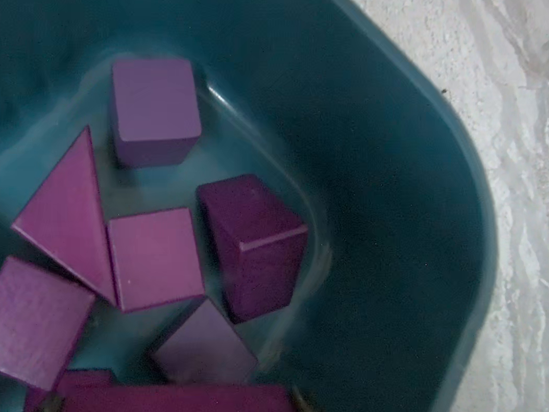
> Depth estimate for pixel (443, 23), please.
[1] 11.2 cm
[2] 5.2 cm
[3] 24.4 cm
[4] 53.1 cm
[3]
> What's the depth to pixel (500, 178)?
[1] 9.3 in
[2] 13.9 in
[1]
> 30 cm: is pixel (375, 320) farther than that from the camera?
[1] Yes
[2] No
[2]
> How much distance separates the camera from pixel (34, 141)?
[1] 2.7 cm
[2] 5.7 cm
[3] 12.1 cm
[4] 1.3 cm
[3]
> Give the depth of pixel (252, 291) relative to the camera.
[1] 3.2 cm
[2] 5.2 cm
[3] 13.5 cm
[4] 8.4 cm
[3]
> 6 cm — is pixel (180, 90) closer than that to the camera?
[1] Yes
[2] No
[2]
